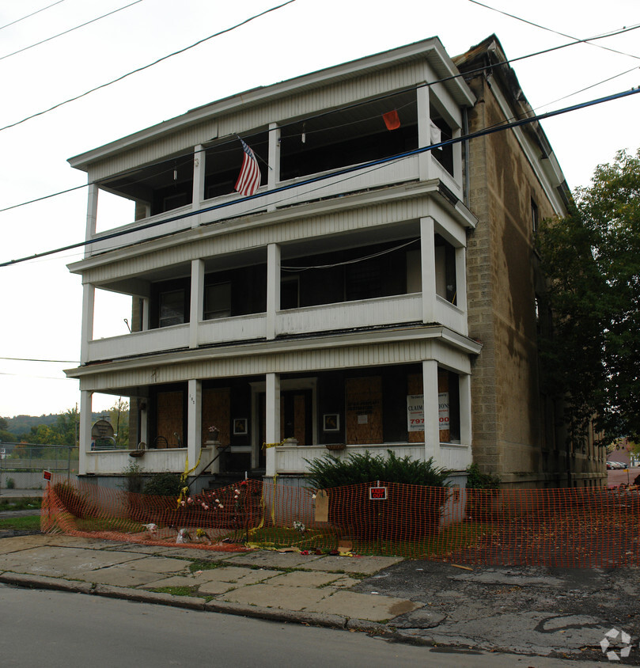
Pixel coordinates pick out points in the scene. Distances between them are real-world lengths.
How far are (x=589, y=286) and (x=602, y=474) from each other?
15.1 m

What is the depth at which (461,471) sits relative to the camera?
1592 centimetres

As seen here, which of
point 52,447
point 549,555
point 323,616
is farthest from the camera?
point 52,447

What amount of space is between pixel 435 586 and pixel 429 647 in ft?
8.56

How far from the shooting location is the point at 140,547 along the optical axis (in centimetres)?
1327

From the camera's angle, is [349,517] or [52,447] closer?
[349,517]

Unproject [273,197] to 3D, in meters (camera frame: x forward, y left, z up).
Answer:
(18.03, 1.24, 3.61)

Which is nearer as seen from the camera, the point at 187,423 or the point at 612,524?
the point at 612,524

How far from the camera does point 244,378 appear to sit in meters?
20.4

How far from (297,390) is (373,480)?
6930 millimetres

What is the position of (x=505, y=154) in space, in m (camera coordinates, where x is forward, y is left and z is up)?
(20.33, -5.52, 5.35)

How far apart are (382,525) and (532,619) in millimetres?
5046

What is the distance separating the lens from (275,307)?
17.4 metres

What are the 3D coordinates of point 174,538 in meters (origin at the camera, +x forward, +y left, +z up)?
(14.14, 3.02, -4.24)

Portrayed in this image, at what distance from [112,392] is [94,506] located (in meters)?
5.38

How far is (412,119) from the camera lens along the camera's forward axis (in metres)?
17.9

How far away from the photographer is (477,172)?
18078mm

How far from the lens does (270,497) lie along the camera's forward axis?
50.8ft

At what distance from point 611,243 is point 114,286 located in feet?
50.6

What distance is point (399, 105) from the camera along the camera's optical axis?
681 inches

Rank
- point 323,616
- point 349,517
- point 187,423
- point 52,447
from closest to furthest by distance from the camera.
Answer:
point 323,616 < point 349,517 < point 187,423 < point 52,447

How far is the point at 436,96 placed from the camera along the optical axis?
656 inches

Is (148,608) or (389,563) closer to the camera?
(148,608)
